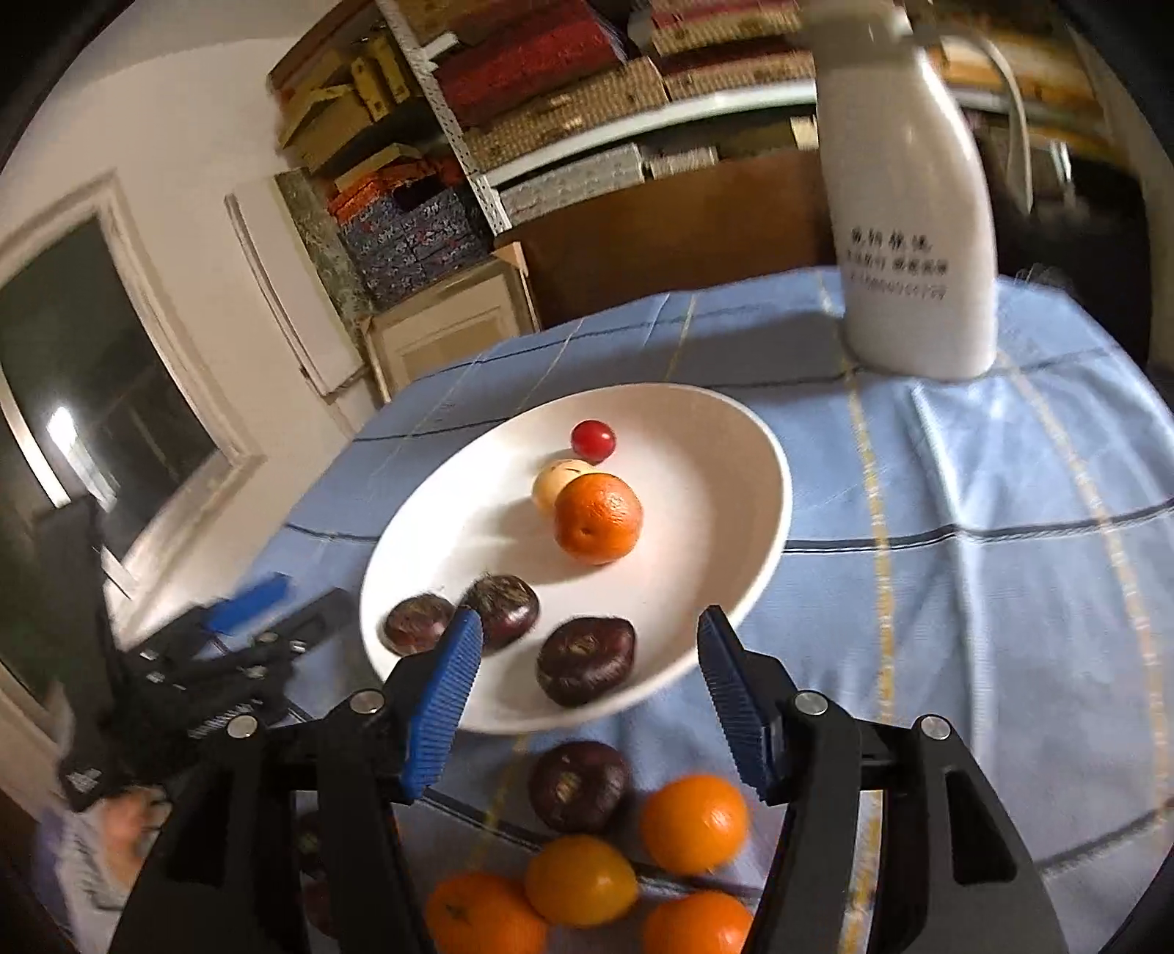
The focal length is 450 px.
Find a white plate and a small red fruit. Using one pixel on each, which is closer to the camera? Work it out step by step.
White plate: at (706, 472), depth ≈ 26.5 cm
Small red fruit: at (593, 439), depth ≈ 30.4 cm
Comparison: 26.5 < 30.4
Closer to the camera: white plate
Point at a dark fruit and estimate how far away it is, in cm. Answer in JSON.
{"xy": [588, 654], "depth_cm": 17.5}
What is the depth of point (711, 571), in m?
0.21
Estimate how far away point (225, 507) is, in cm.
96.7
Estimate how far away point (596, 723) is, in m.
0.18
